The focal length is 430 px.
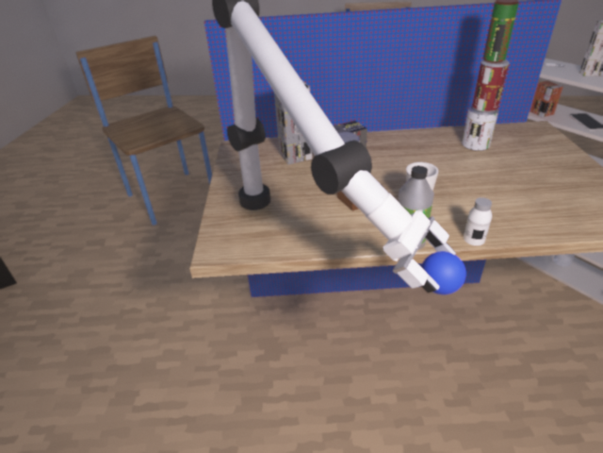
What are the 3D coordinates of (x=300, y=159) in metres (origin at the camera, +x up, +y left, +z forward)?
(0.185, 0.004, 1.169)

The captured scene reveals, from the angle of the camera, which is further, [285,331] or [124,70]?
[124,70]

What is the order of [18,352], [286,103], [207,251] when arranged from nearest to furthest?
1. [286,103]
2. [207,251]
3. [18,352]

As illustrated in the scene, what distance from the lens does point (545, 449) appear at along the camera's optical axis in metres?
1.33

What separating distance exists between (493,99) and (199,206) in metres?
1.79

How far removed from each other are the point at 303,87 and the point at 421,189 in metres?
0.30

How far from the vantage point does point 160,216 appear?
7.982 feet

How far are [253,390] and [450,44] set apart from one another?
4.332 feet

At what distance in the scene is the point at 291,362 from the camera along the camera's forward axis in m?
1.62

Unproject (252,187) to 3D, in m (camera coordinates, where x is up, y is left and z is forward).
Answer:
(0.090, 0.111, 0.976)

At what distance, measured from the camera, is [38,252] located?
7.307 feet

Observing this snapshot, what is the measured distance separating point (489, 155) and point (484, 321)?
85.5 centimetres

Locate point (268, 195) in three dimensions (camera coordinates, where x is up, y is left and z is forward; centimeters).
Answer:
(7.2, 7.6, 100.2)

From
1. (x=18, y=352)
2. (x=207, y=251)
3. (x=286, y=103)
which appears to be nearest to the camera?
(x=286, y=103)

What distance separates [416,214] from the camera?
0.60m

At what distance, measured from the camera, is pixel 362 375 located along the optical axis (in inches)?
61.81

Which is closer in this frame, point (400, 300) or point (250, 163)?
point (250, 163)

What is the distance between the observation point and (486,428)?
1393 mm

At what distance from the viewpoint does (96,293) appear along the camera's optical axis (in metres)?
1.97

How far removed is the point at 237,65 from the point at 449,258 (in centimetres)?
51.7

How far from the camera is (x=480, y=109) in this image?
1.11m

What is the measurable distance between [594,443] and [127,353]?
166.0cm

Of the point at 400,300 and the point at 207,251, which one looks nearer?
the point at 207,251
